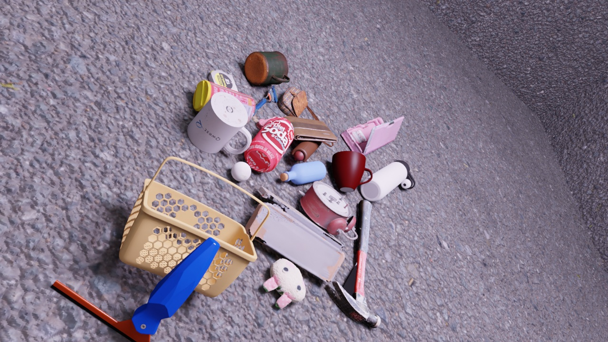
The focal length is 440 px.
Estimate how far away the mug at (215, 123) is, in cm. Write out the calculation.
Edge pixels: (187, 133), (250, 133)
Real size across the line of sight ≈ 12.8 cm
Size in pixels = 250 − 187 = 63 px
Distance from the camera = focal length × real size ÷ size in pixels = 440 × 12.8 ÷ 63 = 89.4 cm
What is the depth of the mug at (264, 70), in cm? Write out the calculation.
Edge pixels: (244, 68), (288, 68)
Real size across the line of sight ≈ 11.0 cm
Size in pixels = 288 − 244 = 44 px
Distance from the camera = focal length × real size ÷ size in pixels = 440 × 11.0 ÷ 44 = 110.0 cm
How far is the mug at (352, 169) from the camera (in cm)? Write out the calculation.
Edge pixels: (350, 150), (350, 192)
Real size across the line of sight ≈ 10.6 cm
Size in pixels = 192 − 150 = 42 px
Distance from the camera = focal length × real size ÷ size in pixels = 440 × 10.6 ÷ 42 = 111.0 cm
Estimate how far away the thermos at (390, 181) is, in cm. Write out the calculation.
Edge pixels: (359, 190), (410, 172)
Real size across the line of sight ≈ 15.2 cm
Size in pixels = √((410 − 359)² + (190 − 172)²) = 54 px
Distance from the camera = focal length × real size ÷ size in pixels = 440 × 15.2 ÷ 54 = 123.9 cm
